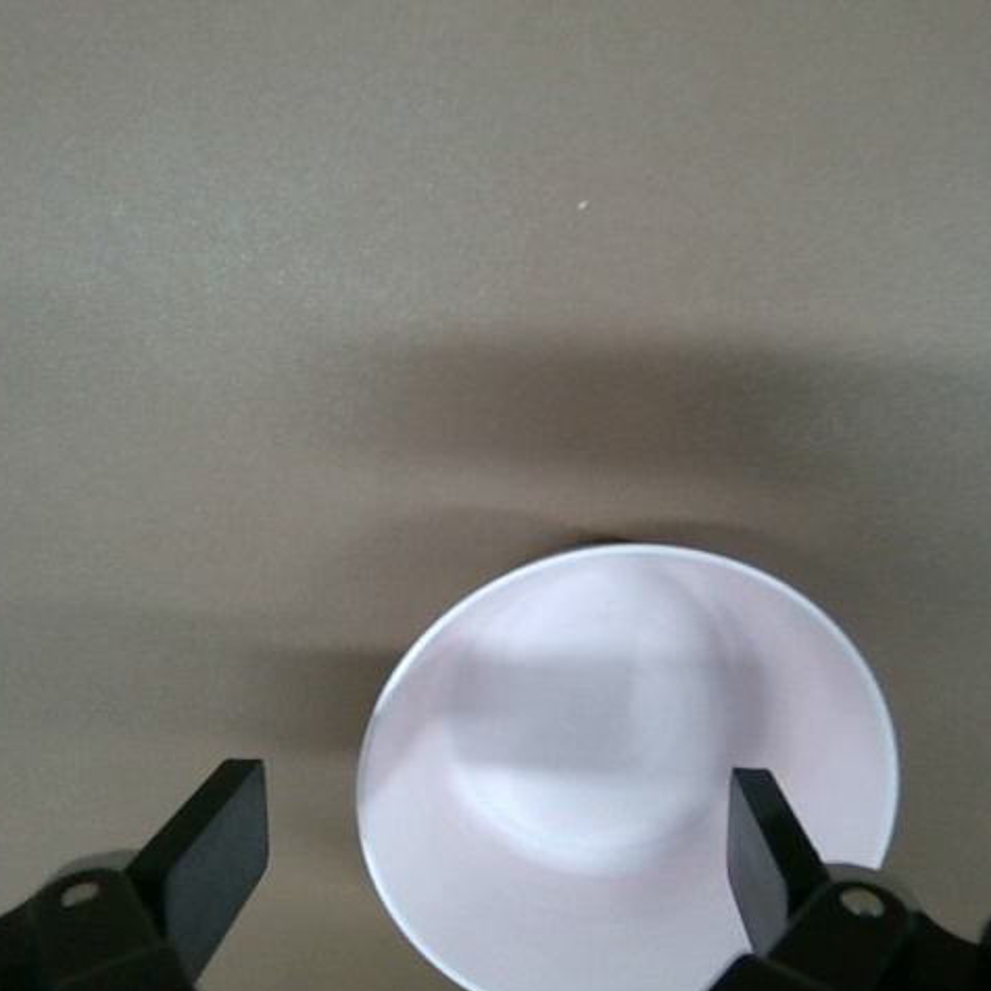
(1) How far in front of the end effector tip, along its axis, is the pink bowl at pixel (608, 752)?
[a] 168 mm
[b] 55 mm
[c] 96 mm
Solution: [b] 55 mm
(2) Does aligning the hand with the pink bowl at pixel (608, 752) involve moving right?
[a] No
[b] Yes
Solution: [b] Yes
